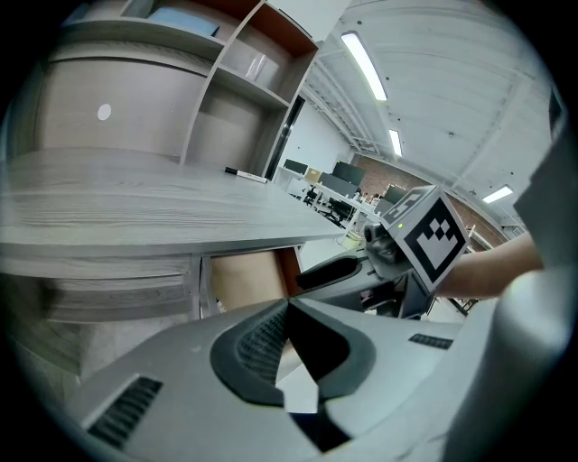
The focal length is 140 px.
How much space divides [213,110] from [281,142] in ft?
10.56

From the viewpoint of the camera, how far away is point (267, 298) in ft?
0.84

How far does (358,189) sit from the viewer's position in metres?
2.14

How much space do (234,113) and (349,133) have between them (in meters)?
4.53

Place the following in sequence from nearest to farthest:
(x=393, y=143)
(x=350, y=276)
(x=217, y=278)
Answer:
(x=350, y=276), (x=217, y=278), (x=393, y=143)

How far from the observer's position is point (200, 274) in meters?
0.17

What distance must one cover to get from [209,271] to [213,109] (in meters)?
0.49

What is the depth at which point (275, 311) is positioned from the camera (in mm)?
85

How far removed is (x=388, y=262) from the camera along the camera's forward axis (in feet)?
0.34

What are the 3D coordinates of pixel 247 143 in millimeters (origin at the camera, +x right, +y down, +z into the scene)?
(-150, -323, 463)

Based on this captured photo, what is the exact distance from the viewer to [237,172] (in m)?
0.39

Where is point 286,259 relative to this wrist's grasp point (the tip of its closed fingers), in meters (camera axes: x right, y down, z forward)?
(-0.009, 0.018, 0.193)

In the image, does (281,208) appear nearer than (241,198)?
No

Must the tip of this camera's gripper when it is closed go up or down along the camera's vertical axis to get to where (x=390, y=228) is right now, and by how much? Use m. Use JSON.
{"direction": "up", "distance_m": 0.053}

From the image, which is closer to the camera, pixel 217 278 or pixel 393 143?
pixel 217 278

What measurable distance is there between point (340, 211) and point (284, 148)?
2.06 meters

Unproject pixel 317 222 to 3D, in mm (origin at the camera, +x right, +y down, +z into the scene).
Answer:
(64, -12, 282)

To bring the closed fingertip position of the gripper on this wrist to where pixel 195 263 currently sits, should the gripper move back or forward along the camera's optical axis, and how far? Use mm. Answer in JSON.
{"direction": "forward", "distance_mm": 43}

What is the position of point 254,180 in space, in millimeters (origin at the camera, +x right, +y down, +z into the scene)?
(-107, -153, 423)

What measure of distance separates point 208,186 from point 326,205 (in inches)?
141.49

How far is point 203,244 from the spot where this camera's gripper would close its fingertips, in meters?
0.09

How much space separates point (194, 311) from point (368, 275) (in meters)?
0.28

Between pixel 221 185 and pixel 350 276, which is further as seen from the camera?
pixel 221 185

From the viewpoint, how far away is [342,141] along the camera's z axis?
387.9cm

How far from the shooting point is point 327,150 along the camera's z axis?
379.1cm

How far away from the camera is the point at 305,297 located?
0.423 feet

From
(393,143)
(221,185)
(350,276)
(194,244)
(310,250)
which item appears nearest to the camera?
(194,244)
